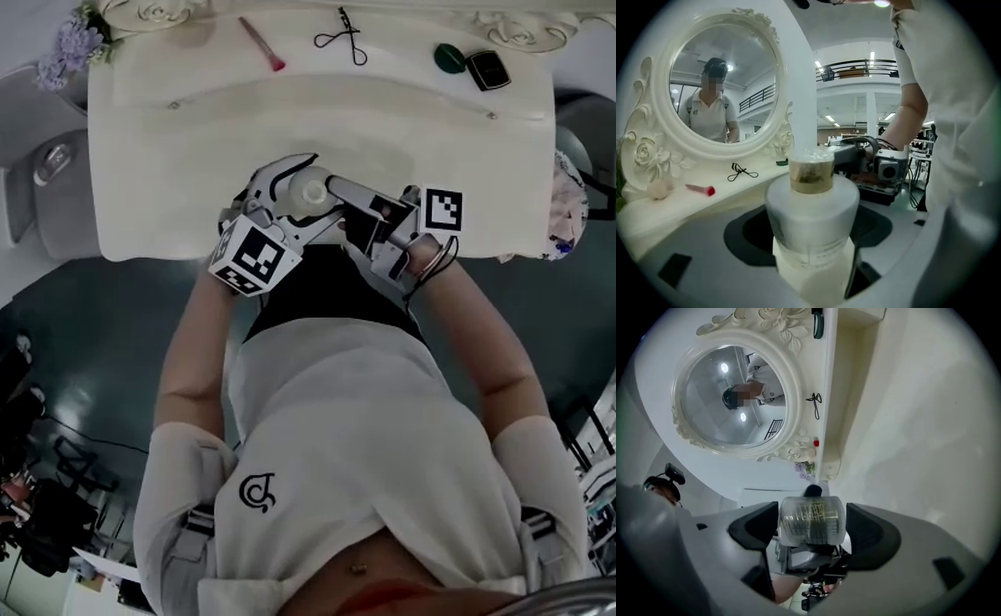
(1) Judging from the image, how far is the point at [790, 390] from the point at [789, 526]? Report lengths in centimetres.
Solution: I get 27.8 cm.
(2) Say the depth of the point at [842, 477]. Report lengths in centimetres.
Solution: Roughly 31.1 cm.
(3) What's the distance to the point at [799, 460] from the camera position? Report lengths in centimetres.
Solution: 46.1 cm, roughly.
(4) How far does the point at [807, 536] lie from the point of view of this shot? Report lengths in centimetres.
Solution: 6.8 cm or so.
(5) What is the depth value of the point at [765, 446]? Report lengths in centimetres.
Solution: It's about 38.2 cm away.
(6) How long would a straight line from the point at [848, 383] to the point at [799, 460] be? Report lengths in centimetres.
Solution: My estimate is 37.7 cm.
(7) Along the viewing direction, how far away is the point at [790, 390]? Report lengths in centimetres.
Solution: Looks like 20.1 cm.
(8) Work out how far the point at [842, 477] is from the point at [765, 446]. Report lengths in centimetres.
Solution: Looks like 34.6 cm.
